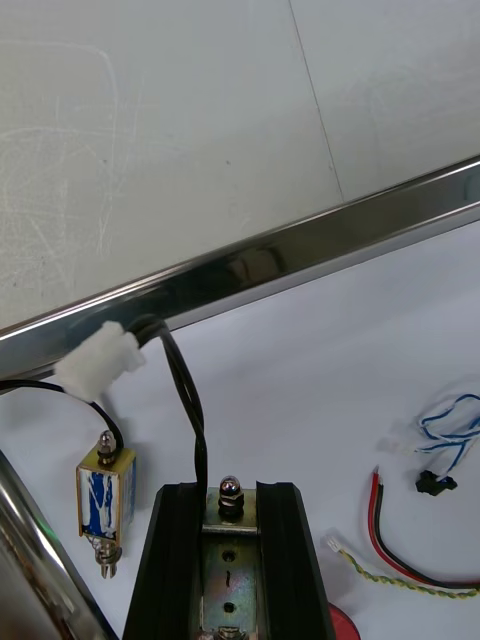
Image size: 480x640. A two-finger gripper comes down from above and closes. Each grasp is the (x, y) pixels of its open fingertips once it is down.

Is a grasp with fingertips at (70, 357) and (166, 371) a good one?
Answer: No

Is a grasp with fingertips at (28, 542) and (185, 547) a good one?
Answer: No

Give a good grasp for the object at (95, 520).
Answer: [[50, 499], [165, 505]]

